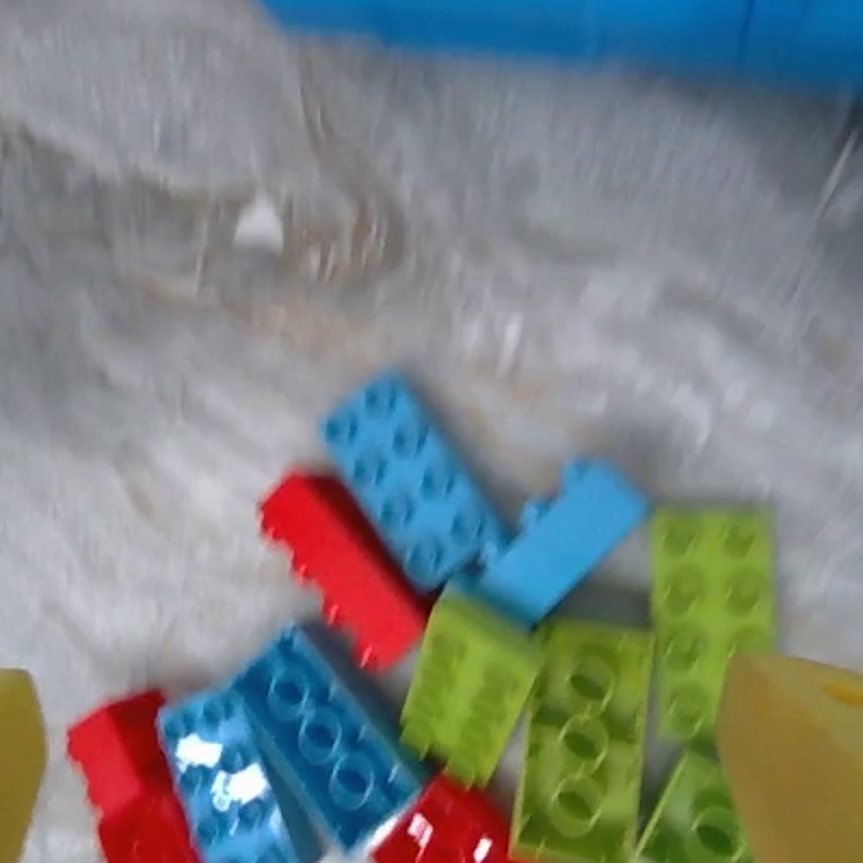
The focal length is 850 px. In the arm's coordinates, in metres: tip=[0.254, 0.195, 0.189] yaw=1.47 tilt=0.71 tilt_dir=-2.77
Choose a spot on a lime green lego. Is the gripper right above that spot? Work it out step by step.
Lime green lego: pixel (587, 727)
Where the gripper would land: (592, 593)
Error right in the picture ≈ 0.000 m
Error up in the picture ≈ -0.035 m
Picture right, in the arm's axes = (cos(yaw), sin(yaw)) = (cos(1.47), sin(1.47)) = (0.101, 0.995)
Picture up, in the arm's axes = (-sin(yaw), cos(yaw)) = (-0.995, 0.101)
Move = error right · picture right + error up · picture up = 0.000 · (0.101, 0.995) + (-0.035) · (-0.995, 0.101) = (0.035, -0.004) m
New position = tip + move = (0.254, 0.195) + (0.035, -0.004) = (0.289, 0.191) m
Length of the move = √(0.035² + (-0.004)²) = 0.035 m
Lined up (within 0.02 m)? 0.035 ≥ 0.02, so no
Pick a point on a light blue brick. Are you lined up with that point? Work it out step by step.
Light blue brick: pixel (327, 727)
Where the gripper would land: (592, 593)
Error right in the picture ≈ -0.079 m
Error up in the picture ≈ -0.040 m
Picture right, in the arm's axes = (cos(yaw), sin(yaw)) = (cos(1.47), sin(1.47)) = (0.101, 0.995)
Picture up, in the arm's axes = (-sin(yaw), cos(yaw)) = (-0.995, 0.101)
Move = error right · picture right + error up · picture up = -0.079 · (0.101, 0.995) + (-0.040) · (-0.995, 0.101) = (0.032, -0.083) m
New position = tip + move = (0.254, 0.195) + (0.032, -0.083) = (0.286, 0.112) m
Length of the move = √(0.032² + (-0.083)²) = 0.089 m
Lined up (within 0.02 m)? 0.089 ≥ 0.02, so no
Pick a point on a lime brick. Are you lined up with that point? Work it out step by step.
Lime brick: pixel (717, 580)
Where the gripper would land: (592, 593)
Error right in the picture ≈ 0.036 m
Error up in the picture ≈ 0.004 m
Picture right, in the arm's axes = (cos(yaw), sin(yaw)) = (cos(1.47), sin(1.47)) = (0.101, 0.995)
Picture up, in the arm's axes = (-sin(yaw), cos(yaw)) = (-0.995, 0.101)
Move = error right · picture right + error up · picture up = 0.036 · (0.101, 0.995) + 0.004 · (-0.995, 0.101) = (0.000, 0.036) m
New position = tip + move = (0.254, 0.195) + (0.000, 0.036) = (0.254, 0.231) m
Length of the move = √(0.000² + 0.036²) = 0.036 m
Lined up (within 0.02 m)? 0.036 ≥ 0.02, so no
